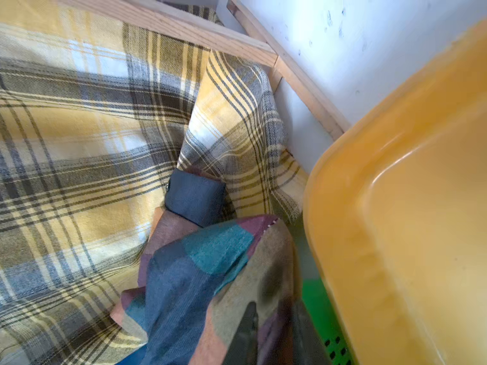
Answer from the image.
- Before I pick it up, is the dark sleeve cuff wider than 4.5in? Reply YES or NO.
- NO
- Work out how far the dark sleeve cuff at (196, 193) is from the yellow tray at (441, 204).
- about 8.3in
